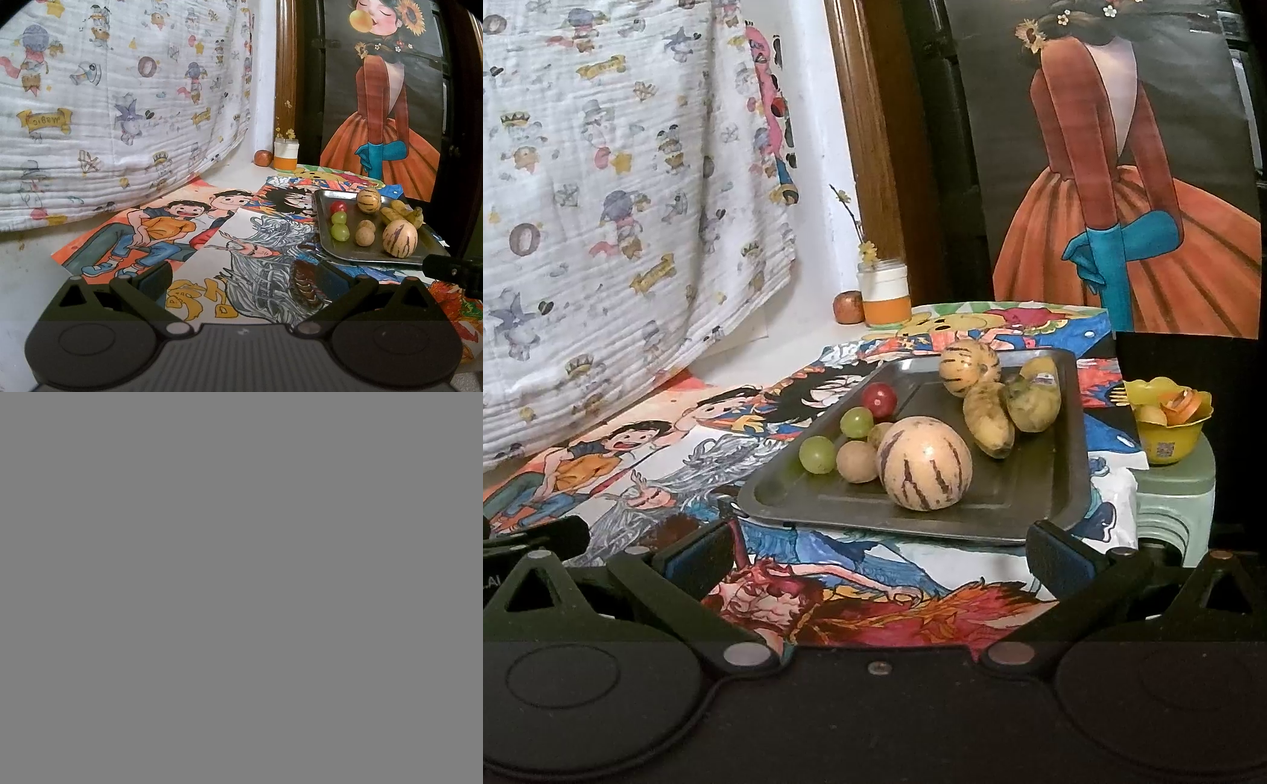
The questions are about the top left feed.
est. distance the spot at column 247, row 320 to the metal tray located at column 328, row 241	0.158 metres
the metal tray located at column 328, row 241 depth	0.254 metres
distance camera to the cartoon posters located at column 169, row 229	0.287 metres
the spot at column 247, row 320 distance from lens	0.137 metres
the spot at column 356, row 288 depth	0.078 metres
the spot at column 342, row 63 distance from lens	0.743 metres
the spot at column 270, row 338 depth	0.055 metres
